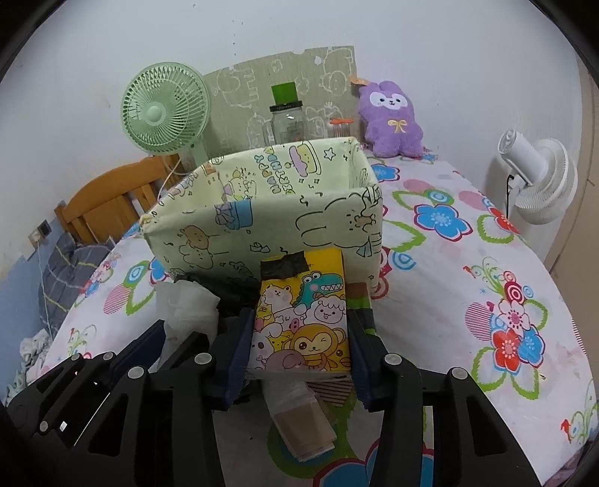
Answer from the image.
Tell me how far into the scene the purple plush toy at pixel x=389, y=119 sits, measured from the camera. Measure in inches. Its depth is about 15.8in.
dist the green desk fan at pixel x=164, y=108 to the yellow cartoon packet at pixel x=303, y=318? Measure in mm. Roughly 461mm in a straight line.
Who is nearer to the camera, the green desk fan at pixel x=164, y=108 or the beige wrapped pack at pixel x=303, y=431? The beige wrapped pack sits closer.
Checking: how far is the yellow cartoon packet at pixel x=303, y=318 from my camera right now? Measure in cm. 10.8cm.
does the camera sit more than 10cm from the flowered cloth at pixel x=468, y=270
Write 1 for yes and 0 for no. 1
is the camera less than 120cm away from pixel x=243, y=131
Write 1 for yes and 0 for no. 1
